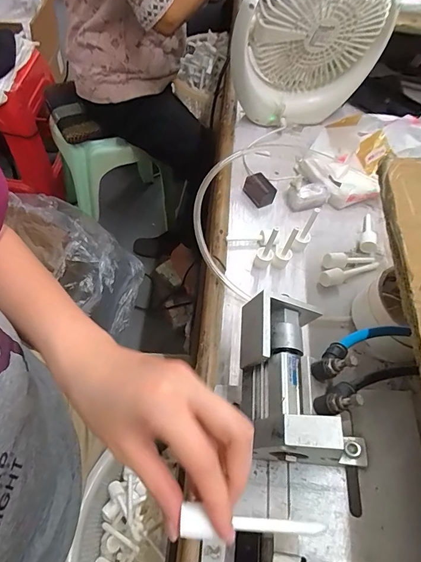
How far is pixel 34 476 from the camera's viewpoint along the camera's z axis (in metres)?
0.274

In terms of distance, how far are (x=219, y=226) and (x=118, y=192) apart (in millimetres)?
1243

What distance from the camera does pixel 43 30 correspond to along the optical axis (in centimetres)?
137.1

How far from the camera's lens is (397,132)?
506 millimetres

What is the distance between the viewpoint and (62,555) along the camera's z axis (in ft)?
1.181

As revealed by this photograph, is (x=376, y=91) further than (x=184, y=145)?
No

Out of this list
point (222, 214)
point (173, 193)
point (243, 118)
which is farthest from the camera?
point (173, 193)

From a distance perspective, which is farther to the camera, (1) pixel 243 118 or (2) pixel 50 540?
(1) pixel 243 118

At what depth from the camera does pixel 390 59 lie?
2.535 feet

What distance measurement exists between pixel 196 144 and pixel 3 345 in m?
0.723

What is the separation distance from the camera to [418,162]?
35.3 centimetres

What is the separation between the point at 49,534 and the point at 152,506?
0.185 metres

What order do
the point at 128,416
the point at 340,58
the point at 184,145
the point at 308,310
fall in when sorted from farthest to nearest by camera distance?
the point at 184,145, the point at 340,58, the point at 308,310, the point at 128,416

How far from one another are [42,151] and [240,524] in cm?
128.9

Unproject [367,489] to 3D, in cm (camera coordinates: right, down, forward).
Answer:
(11.4, 15.4, 28.0)

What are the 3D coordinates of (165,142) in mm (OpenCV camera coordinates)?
(-110, -321, 872)

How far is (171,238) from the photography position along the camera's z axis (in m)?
1.314

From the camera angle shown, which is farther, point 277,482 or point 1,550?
point 277,482

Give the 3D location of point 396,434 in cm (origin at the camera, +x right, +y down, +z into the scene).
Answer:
(14.3, 12.0, 29.9)

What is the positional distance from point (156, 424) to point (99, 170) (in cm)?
93.2

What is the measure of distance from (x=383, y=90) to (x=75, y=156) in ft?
2.406

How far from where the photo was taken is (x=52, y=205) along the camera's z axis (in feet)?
2.752

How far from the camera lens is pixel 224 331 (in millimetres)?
393
